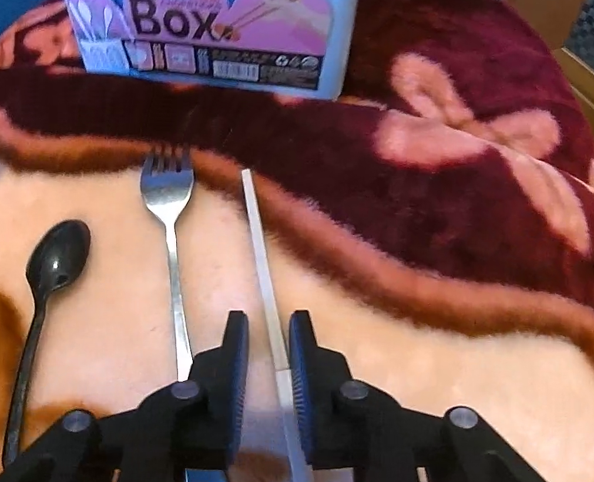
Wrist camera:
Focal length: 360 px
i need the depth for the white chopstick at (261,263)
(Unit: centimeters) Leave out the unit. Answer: 13.9
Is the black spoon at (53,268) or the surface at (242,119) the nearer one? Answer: black spoon at (53,268)
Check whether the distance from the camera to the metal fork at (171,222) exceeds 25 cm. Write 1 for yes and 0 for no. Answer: 0
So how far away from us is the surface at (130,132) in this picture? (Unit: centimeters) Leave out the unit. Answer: 17.0
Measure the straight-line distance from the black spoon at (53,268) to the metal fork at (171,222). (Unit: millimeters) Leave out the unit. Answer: 55
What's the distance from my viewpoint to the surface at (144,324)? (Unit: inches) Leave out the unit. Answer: 4.9
